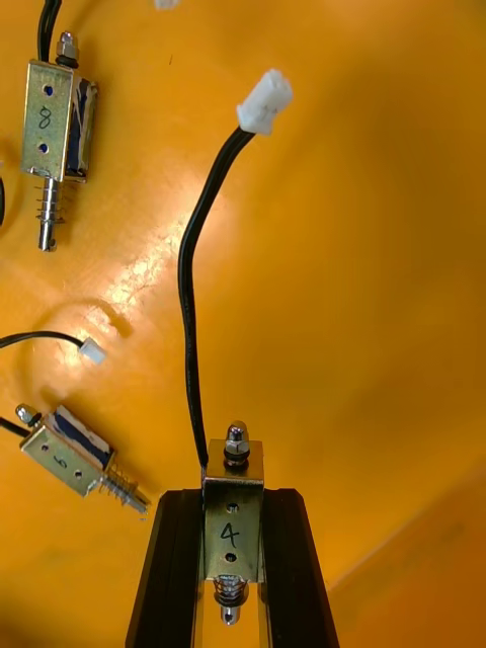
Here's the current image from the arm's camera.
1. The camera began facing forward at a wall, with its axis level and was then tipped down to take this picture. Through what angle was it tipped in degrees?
73
